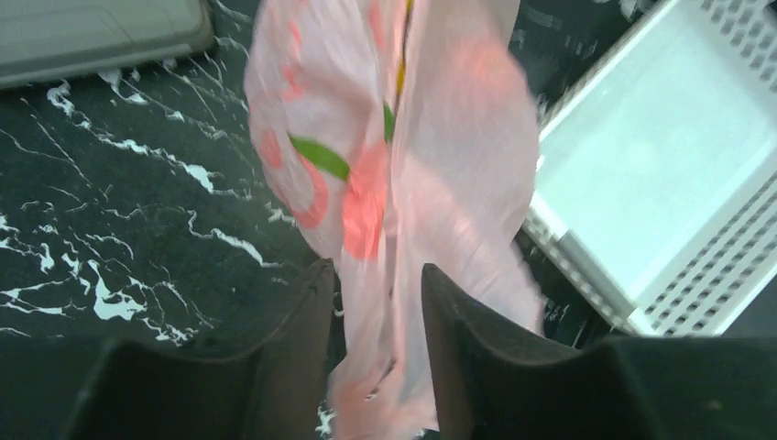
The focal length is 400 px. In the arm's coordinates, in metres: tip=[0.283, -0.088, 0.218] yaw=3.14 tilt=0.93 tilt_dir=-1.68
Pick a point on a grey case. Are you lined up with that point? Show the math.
Grey case: pixel (69, 38)
Going straight down, the gripper lands at: (347, 254)
Gap right in the image ≈ -0.197 m
Gap up in the image ≈ 0.152 m
Image right, in the arm's axes = (cos(yaw), sin(yaw)) = (cos(3.14), sin(3.14)) = (-1.000, 0.002)
Image up, in the arm's axes = (-sin(yaw), cos(yaw)) = (-0.002, -1.000)
Move = gap right · image right + gap up · image up = -0.197 · (-1.000, 0.002) + 0.152 · (-0.002, -1.000) = (0.197, -0.152) m
Goal = tip + move = (0.283, -0.088) + (0.197, -0.152) = (0.480, -0.240) m
Distance to move = √(0.197² + (-0.152)²) = 0.249 m
Lined up (within 0.02 m)? 0.249 ≥ 0.02, so no
